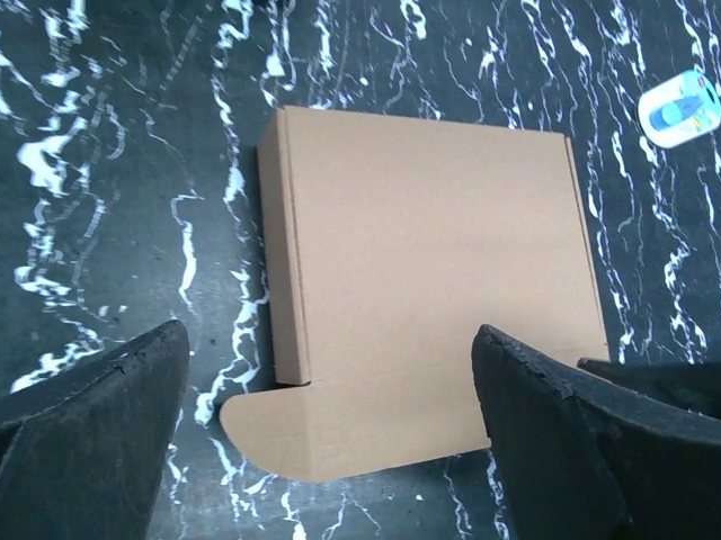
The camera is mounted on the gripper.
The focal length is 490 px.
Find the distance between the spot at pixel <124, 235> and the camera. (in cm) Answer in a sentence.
The spot at pixel <124, 235> has a depth from the camera of 32.1 centimeters.
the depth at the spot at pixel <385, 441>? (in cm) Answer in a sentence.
The spot at pixel <385, 441> is at a depth of 30.8 centimeters.
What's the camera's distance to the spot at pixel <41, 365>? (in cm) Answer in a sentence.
The z-distance from the camera to the spot at pixel <41, 365> is 28.7 centimeters.
